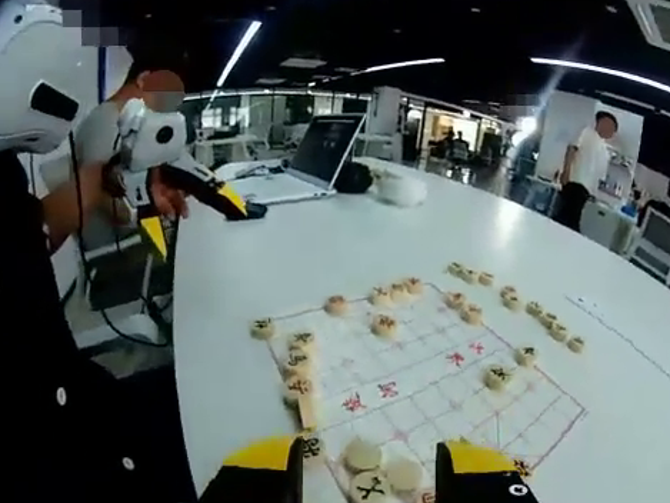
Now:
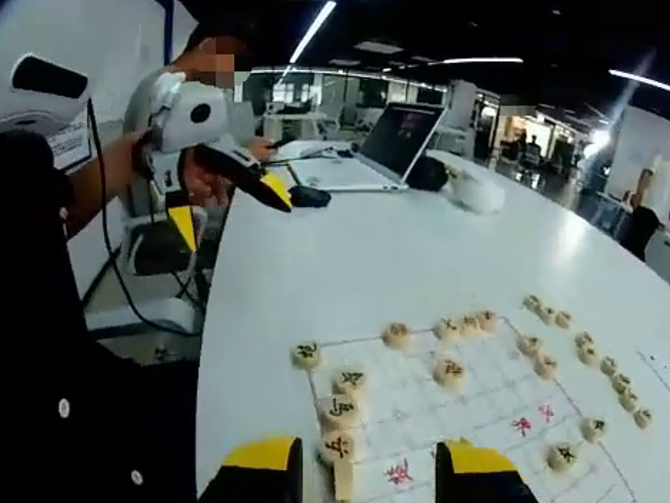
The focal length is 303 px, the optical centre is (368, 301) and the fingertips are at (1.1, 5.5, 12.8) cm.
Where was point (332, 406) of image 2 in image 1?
[289, 359]
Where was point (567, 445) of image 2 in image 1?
[500, 366]
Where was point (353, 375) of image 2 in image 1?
[303, 335]
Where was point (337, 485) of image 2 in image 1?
[303, 416]
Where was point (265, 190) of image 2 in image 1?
[223, 201]
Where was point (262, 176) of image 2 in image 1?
[219, 189]
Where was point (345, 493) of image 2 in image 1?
[310, 421]
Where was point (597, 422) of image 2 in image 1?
[527, 348]
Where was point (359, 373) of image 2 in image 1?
[308, 333]
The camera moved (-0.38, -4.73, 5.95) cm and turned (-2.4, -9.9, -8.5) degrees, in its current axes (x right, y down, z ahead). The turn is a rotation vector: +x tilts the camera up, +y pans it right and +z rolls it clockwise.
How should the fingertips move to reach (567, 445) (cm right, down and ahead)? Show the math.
In image 1: (500, 366)
Lens distortion: too large to triangulate
Depth ≈ 20.1 cm
Right of the camera ≈ 17.5 cm
Down from the camera ≈ 12.6 cm
From the fingertips = (right, down, depth) - fingertips = (17.5, 12.6, 20.1) - (1.1, 5.5, 12.8) = (16.4, 7.1, 7.3) cm
Would closing now pinch that exact spot? no
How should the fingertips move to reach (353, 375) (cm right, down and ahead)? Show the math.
In image 1: (303, 335)
Lens distortion: small
Corrected for the turn = (303, 335) rotated by (2.4, 9.9, 8.5) degrees = (353, 316)
Shift in y = 316 - 375 = -59 px
Pixels from centre = 316 - 301 = 15 px
Depth = (focal length · move down - pixels from centre · move ahead) / shift = (303 · (-4.73) - 15 · 5.95) / (-59) = (-1433.19 - 89.25) / (-59) = -1522.44 / (-59) = 25.8 cm
Right of the camera = (x - centre x) · depth / focal length = (353 - 368) · 25.8 / 303 = -1.3 cm
Down from the camera = (y - centre y) · depth / focal length = (375 - 301) · 25.8 / 303 = 6.3 cm
From the fingertips = (right, down, depth) - fingertips = (-1.3, 6.3, 25.8) - (1.1, 5.5, 12.8) = (-2.4, 0.8, 13.0) cm
Would closing now pinch that exact spot? no
